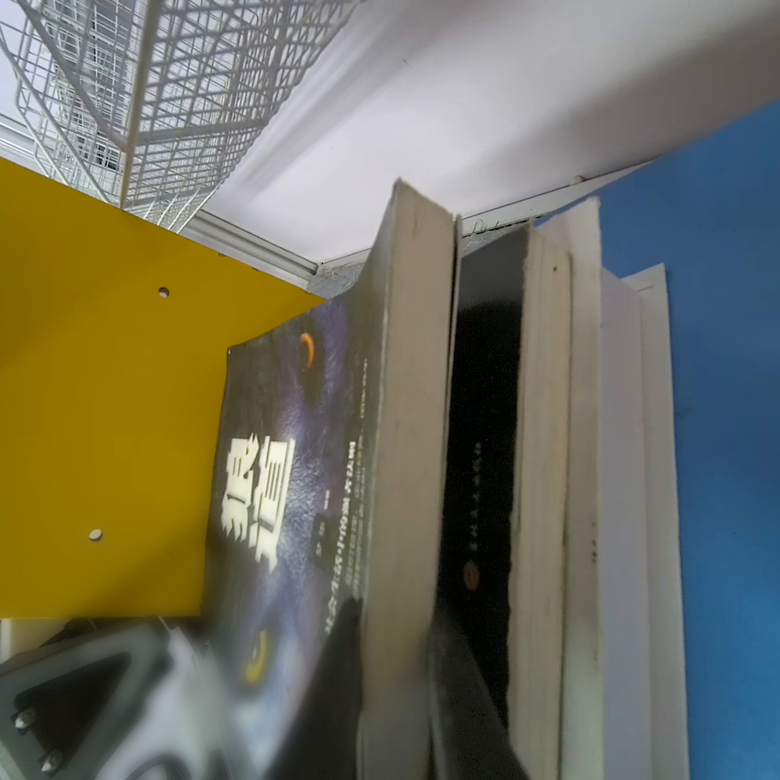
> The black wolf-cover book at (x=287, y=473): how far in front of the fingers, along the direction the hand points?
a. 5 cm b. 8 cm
a.
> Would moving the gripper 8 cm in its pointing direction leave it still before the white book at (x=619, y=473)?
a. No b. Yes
a.
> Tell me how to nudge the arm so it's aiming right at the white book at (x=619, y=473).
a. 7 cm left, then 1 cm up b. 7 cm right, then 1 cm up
b.
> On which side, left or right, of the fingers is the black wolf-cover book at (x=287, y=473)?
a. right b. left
b.
